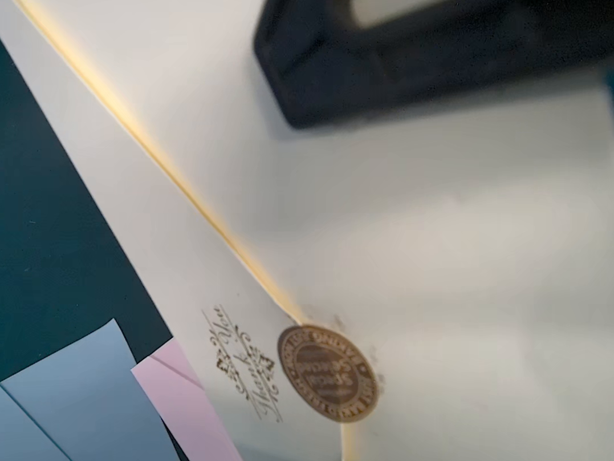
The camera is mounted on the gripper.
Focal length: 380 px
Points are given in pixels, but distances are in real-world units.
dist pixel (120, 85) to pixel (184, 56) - 2.8 cm
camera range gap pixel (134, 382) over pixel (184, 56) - 16.9 cm
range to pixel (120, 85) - 10.1 cm
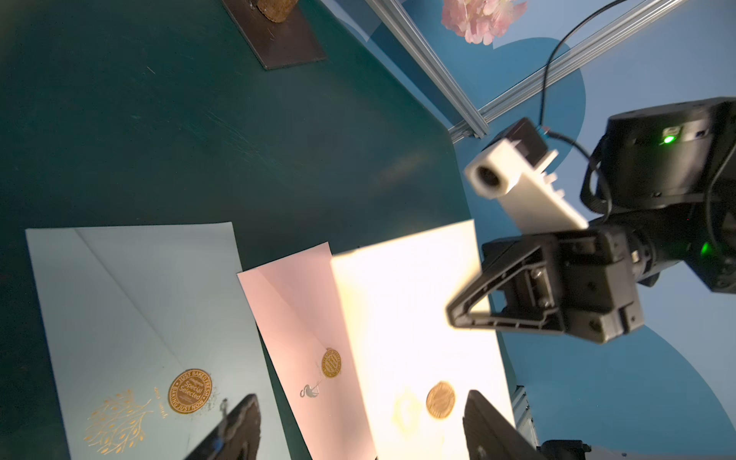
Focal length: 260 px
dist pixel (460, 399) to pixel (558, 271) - 11.0 cm
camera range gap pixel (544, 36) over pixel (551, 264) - 35.6 cm
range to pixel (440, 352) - 18.2 cm
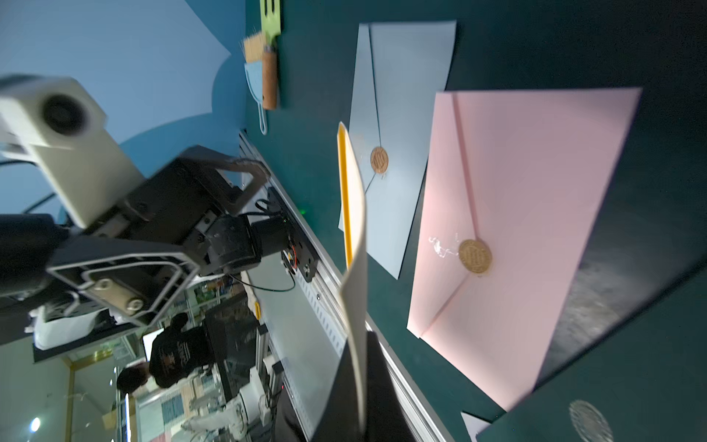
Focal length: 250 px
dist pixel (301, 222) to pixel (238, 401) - 84.8 cm
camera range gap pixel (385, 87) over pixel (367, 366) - 15.4 cm
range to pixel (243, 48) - 53.2 cm
